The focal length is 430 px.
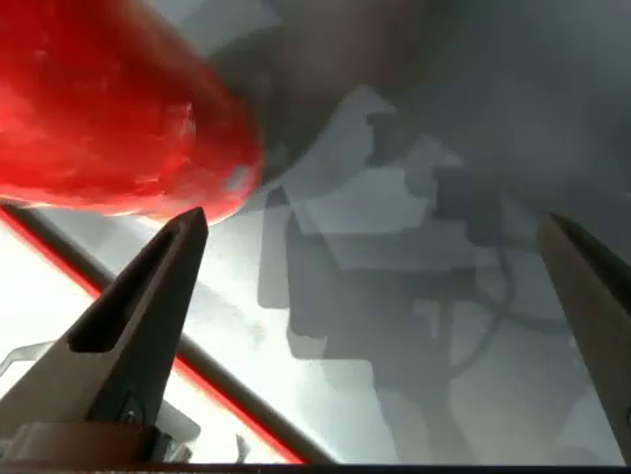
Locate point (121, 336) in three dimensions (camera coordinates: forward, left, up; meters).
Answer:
(0.082, 0.036, -0.019)

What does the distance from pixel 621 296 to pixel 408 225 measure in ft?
0.386

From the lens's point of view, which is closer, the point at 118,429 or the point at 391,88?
the point at 118,429

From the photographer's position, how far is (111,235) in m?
0.204

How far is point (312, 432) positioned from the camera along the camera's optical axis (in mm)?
192

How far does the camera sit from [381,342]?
0.195 m

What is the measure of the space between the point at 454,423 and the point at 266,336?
9.4 cm

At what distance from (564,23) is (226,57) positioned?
171 millimetres

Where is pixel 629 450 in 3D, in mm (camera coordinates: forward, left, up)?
(81, -62, -43)

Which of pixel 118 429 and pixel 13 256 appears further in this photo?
pixel 13 256

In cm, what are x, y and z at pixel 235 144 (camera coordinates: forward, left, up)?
(17.0, 3.1, 3.6)

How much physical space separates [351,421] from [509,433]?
0.239 ft

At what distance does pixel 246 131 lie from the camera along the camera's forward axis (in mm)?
185

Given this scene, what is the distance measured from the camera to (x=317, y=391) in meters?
0.194

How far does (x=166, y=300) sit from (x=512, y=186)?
0.169m

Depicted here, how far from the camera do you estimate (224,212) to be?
19.1 cm

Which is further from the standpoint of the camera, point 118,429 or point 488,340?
point 488,340

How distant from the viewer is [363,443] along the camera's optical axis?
0.625ft

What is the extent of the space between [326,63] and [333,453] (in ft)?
0.596

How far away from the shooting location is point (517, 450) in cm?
19.0

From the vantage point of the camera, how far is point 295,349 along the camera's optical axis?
0.642 ft
